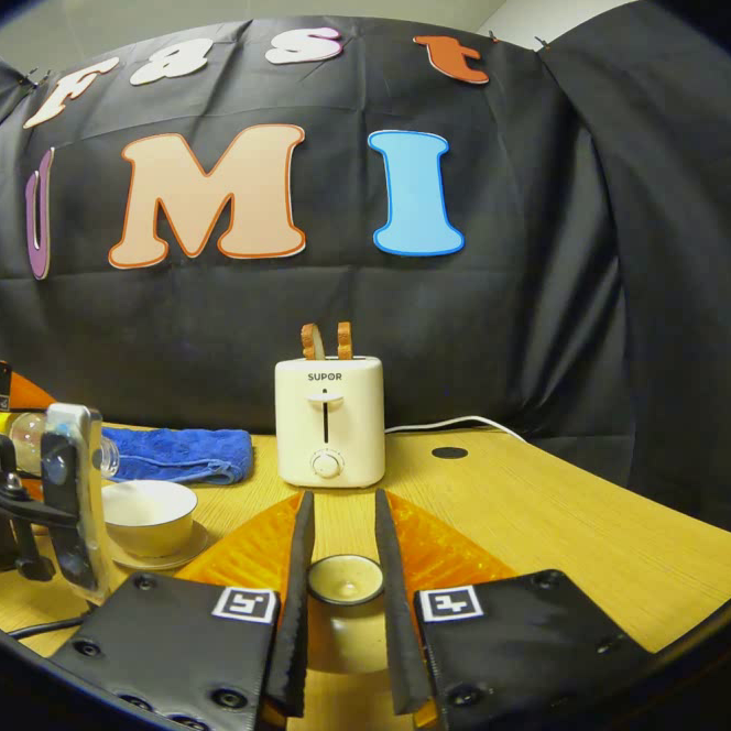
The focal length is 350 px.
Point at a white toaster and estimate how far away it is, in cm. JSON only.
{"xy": [330, 437], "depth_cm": 38.6}
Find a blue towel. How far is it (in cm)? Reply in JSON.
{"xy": [184, 457], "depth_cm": 41.5}
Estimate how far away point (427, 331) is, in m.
0.622
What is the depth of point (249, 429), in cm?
65.1
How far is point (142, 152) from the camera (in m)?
0.542
